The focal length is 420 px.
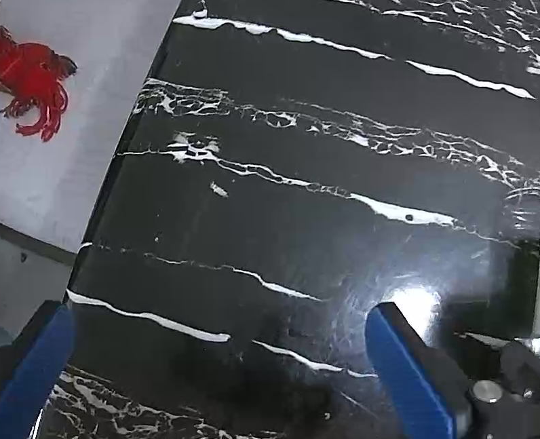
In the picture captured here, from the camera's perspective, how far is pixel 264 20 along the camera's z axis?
0.840 feet

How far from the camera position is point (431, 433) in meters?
0.08

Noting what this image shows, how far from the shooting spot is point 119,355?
20.5cm

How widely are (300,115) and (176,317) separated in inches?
5.23

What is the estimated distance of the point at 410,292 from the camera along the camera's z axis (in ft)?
0.69

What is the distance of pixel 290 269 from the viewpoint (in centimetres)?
21.5

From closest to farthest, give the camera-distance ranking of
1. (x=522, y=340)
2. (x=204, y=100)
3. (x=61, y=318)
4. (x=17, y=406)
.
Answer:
1. (x=17, y=406)
2. (x=61, y=318)
3. (x=522, y=340)
4. (x=204, y=100)

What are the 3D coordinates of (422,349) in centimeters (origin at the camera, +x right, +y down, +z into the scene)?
(3.8, 3.2, 9.6)

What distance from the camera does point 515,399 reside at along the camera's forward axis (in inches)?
2.94

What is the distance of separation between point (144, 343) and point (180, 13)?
21.7cm

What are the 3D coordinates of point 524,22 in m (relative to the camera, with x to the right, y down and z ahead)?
(0.203, -0.144, 0.254)

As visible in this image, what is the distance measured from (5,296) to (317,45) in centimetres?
106.7

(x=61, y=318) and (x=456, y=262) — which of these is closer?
(x=61, y=318)

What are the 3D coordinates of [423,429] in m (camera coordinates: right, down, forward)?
(0.036, 0.048, 0.082)

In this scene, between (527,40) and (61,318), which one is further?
(527,40)

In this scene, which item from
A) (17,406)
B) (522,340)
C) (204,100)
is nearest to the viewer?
(17,406)

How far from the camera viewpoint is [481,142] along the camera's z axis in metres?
0.23

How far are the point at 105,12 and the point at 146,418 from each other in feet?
2.20

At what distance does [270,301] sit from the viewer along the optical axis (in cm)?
21.1

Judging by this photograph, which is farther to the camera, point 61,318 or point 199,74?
point 199,74

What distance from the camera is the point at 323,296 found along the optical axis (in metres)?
0.21

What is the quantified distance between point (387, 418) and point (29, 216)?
55.7 cm

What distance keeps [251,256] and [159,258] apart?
49mm
